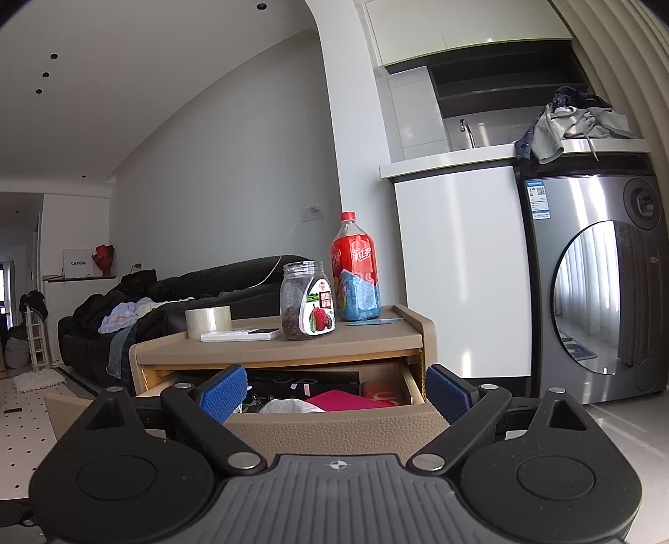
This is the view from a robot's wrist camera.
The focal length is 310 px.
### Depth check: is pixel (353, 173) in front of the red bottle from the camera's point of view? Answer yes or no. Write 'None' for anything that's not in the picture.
No

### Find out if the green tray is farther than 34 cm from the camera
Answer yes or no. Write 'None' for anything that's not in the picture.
None

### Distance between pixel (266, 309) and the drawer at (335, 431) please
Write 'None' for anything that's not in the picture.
123.9 cm

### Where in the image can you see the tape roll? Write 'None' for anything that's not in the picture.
(208, 321)

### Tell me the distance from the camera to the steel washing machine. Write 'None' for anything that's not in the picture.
75.6 cm

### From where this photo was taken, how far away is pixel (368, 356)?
38.6 cm

